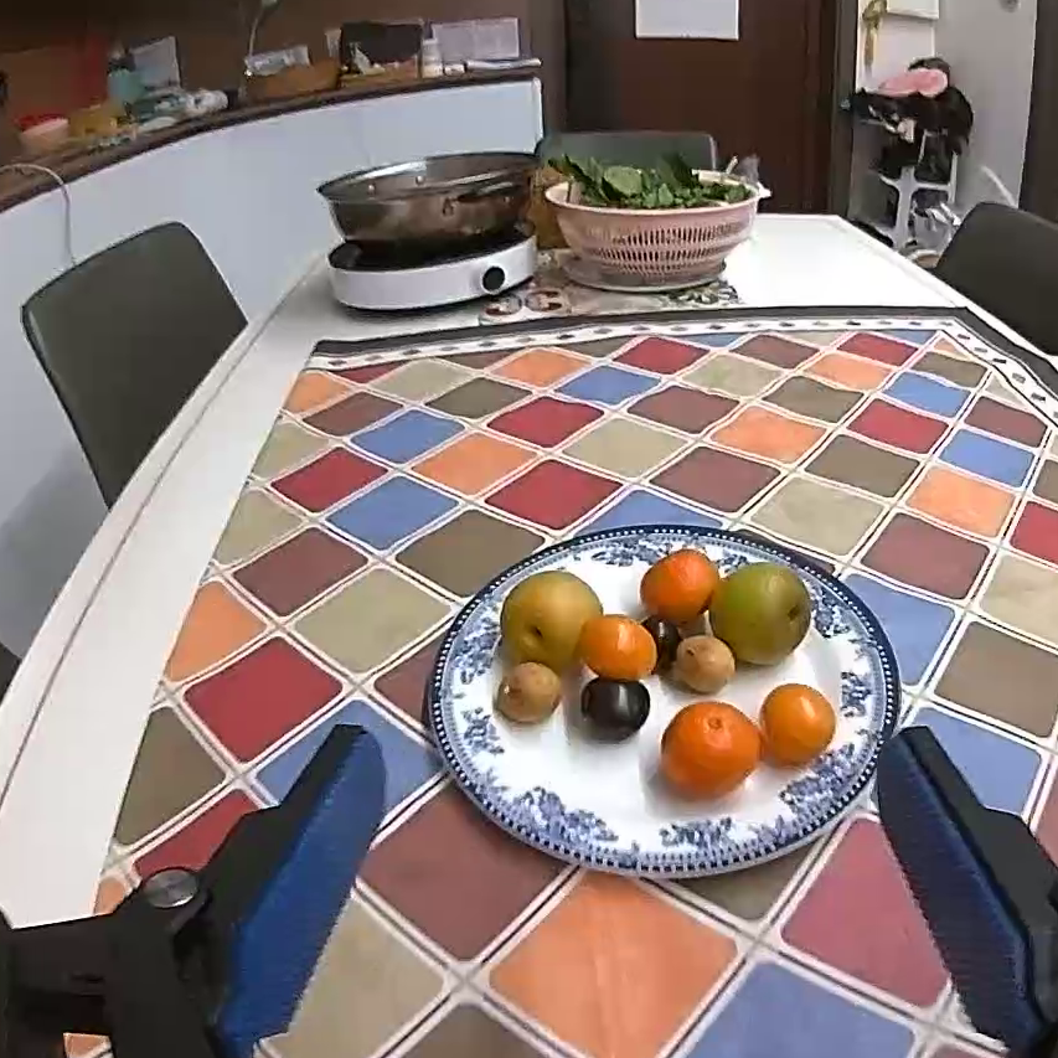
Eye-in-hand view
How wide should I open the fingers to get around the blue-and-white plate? It measures about 21.5 cm.
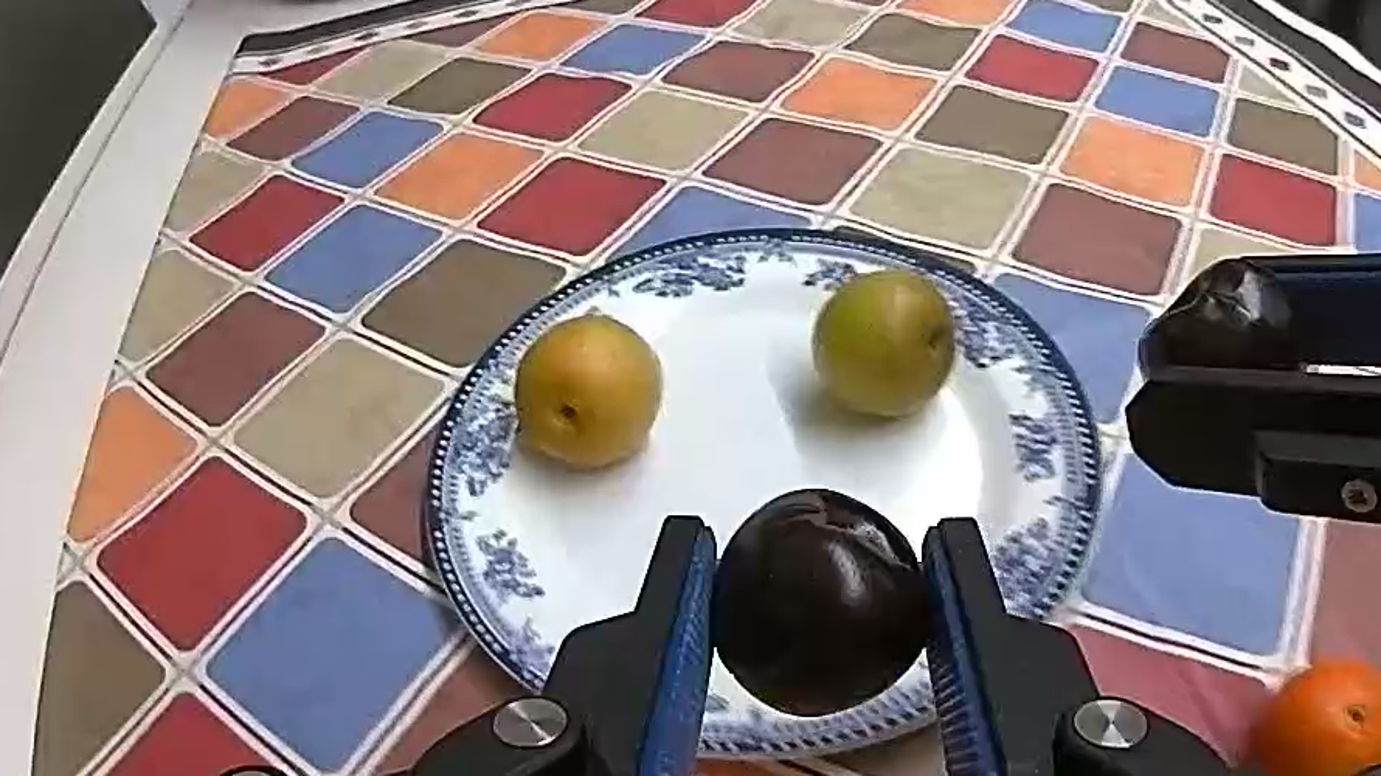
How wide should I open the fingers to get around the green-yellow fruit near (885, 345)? It measures about 4.6 cm.
